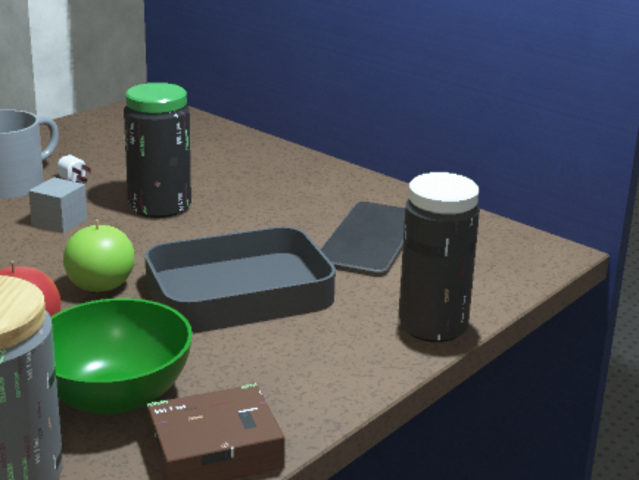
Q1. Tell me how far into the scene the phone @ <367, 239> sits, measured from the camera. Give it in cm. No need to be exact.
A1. Approx. 107 cm.

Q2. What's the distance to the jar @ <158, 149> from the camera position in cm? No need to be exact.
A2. Approx. 109 cm.

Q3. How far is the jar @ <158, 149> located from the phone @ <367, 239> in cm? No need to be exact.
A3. Approx. 24 cm.

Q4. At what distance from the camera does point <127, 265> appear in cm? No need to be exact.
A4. Approx. 96 cm.

